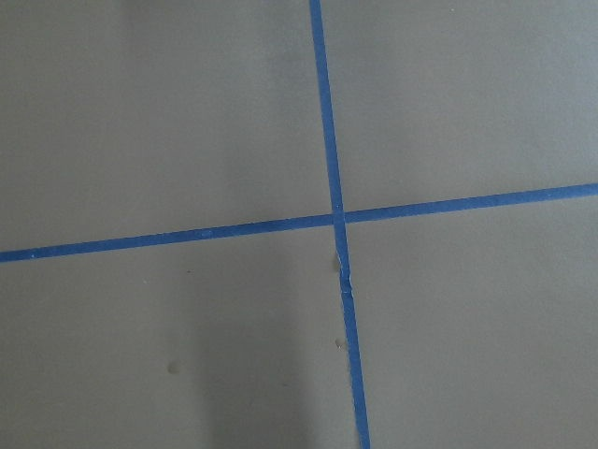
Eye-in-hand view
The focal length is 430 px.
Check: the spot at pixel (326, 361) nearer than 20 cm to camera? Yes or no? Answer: no
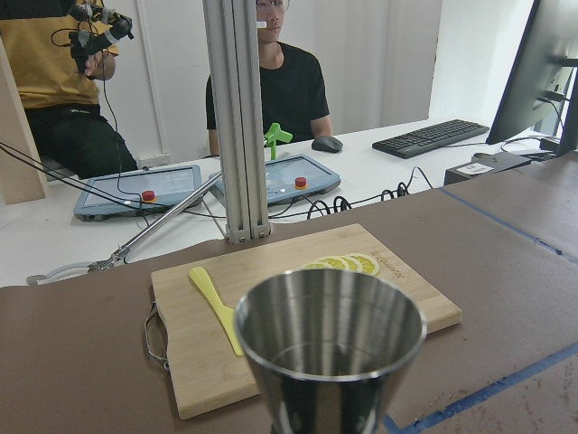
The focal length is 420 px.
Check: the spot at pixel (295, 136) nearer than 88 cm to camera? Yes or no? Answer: no
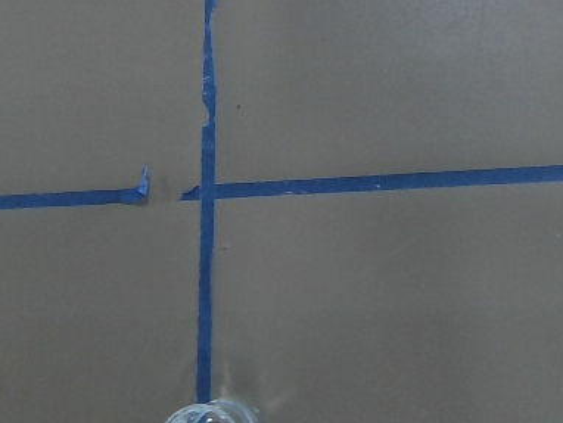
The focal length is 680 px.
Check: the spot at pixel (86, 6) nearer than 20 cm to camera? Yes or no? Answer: no
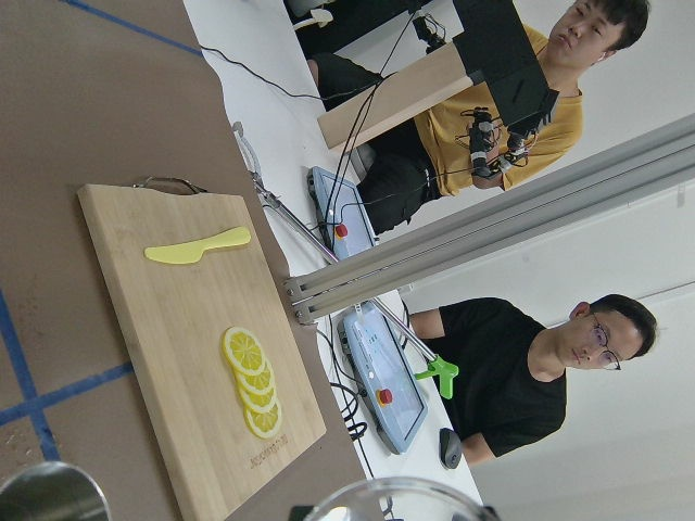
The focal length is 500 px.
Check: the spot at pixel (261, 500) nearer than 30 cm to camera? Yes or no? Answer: no
